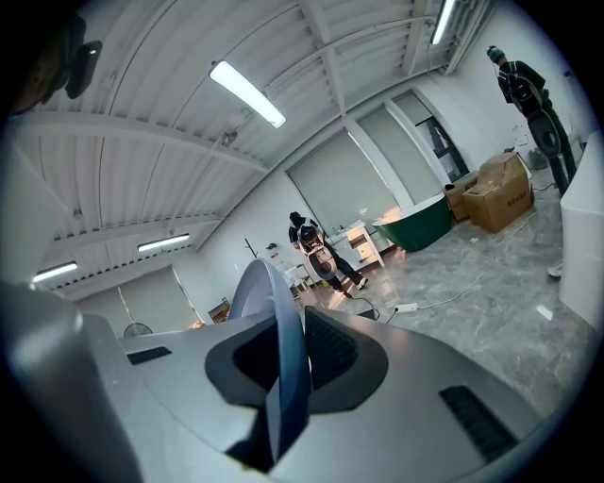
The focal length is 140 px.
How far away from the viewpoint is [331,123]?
2420 millimetres

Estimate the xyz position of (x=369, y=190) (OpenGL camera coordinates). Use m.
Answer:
(1.289, 0.929, -2.512)

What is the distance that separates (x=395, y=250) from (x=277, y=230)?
8.052ft

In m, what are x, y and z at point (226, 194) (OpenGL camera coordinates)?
(-1.758, 1.013, -3.004)

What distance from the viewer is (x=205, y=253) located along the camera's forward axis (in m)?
4.28

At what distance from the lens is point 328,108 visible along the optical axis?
2.14 m

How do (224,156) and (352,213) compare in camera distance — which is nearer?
(224,156)

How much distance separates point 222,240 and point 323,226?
291.9 cm

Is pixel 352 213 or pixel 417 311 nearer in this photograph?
pixel 417 311

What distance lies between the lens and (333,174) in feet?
8.83

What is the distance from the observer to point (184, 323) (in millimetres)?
3062

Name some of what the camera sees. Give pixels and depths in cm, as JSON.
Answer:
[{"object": "plate", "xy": [283, 349], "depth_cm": 6.8}]

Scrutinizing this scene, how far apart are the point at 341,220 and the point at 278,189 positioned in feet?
4.96

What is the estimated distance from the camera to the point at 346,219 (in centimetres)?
274.0

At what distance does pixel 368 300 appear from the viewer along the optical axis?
5.157 feet

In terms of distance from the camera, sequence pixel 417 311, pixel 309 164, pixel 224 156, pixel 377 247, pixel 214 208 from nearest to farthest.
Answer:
1. pixel 417 311
2. pixel 224 156
3. pixel 377 247
4. pixel 309 164
5. pixel 214 208

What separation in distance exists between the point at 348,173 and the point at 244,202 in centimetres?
250.1

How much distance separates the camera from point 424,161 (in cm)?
202.7
